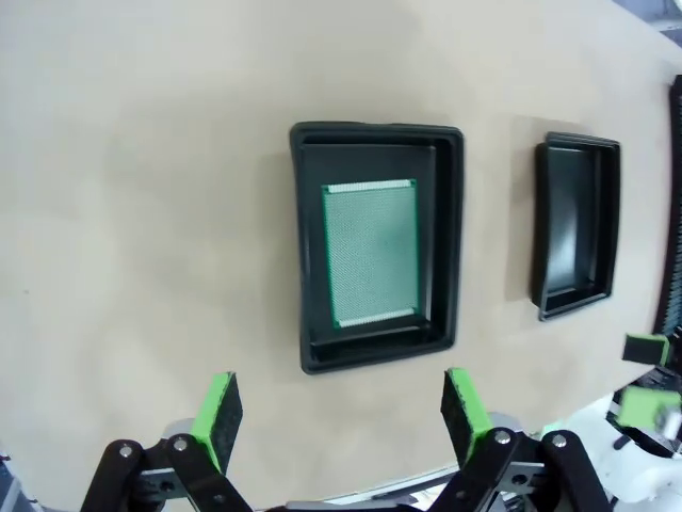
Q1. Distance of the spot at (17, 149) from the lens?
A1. 21.4 cm

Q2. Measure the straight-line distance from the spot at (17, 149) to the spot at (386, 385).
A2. 39.1 cm

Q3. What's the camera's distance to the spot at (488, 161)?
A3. 32.8 cm

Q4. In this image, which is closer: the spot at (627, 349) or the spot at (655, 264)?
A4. the spot at (627, 349)

